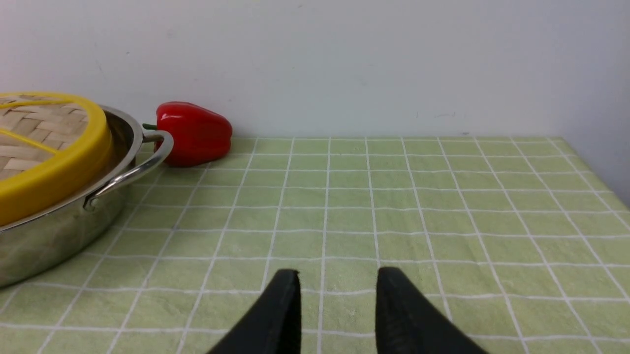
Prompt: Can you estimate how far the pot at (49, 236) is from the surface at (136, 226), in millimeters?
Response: around 95 mm

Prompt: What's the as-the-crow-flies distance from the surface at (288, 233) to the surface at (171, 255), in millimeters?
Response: around 107 mm

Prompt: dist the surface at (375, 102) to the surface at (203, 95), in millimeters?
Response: around 224 mm

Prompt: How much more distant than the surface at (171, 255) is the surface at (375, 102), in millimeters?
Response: around 183 mm

